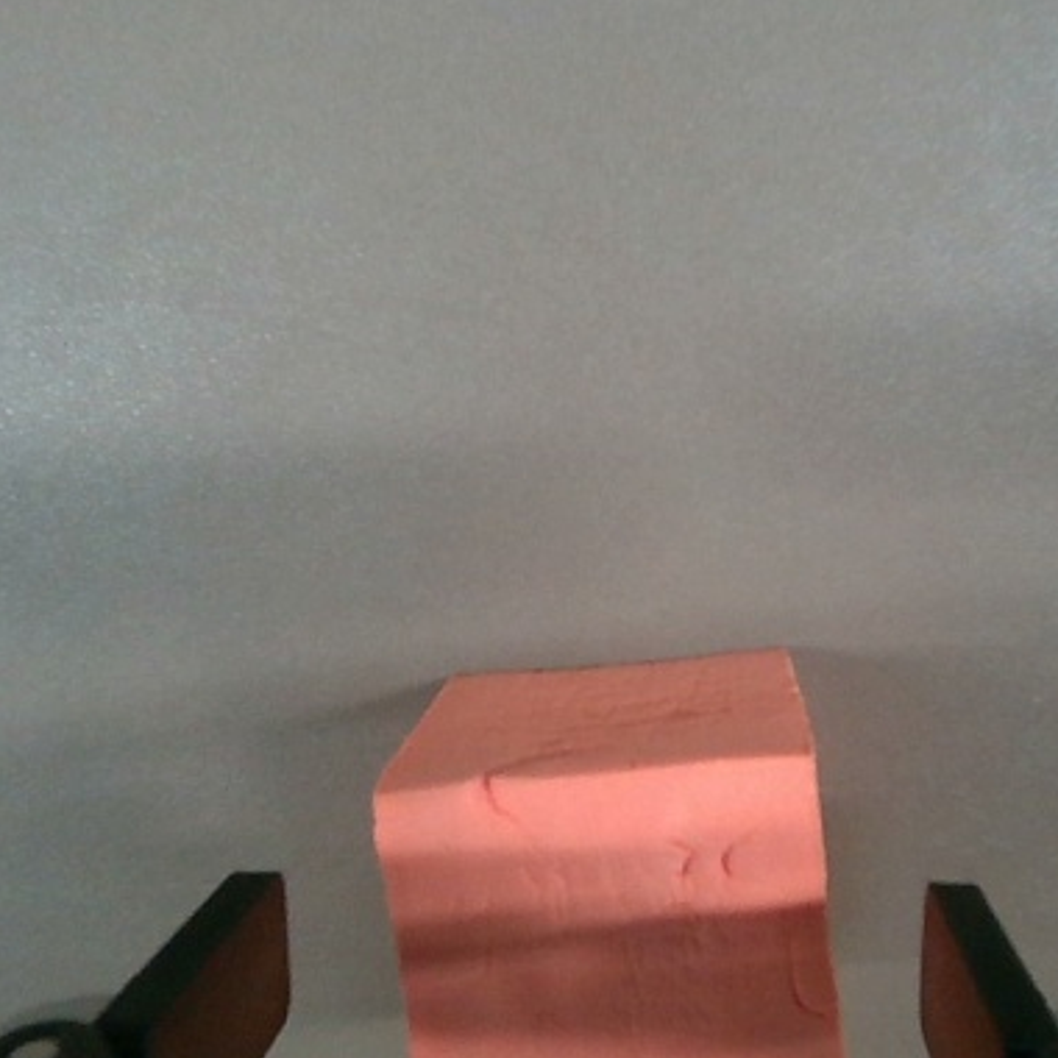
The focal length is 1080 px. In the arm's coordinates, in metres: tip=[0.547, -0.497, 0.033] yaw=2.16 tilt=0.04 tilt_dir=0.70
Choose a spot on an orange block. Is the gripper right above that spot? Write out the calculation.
Orange block: at (613, 945)
Going straight down, the gripper lands at: (606, 943)
Gap right in the picture: about 0.003 m
Gap up in the picture: about 0.011 m
Picture right, in the arm's axes = (cos(yaw), sin(yaw)) = (cos(2.16), sin(2.16)) = (-0.556, 0.831)
Picture up, in the arm's axes = (-sin(yaw), cos(yaw)) = (-0.831, -0.556)
Move = gap right * picture right + gap up * picture up = 0.003 * (-0.556, 0.831) + 0.011 * (-0.831, -0.556) = (-0.011, -0.004) m
Goal = tip + move = (0.547, -0.497) + (-0.011, -0.004) = (0.536, -0.501) m
Length of the move = sqrt((-0.011)^2 + (-0.004)^2) = 0.012 m
Lined up (within 0.02 m)? 0.012 < 0.02, so yes
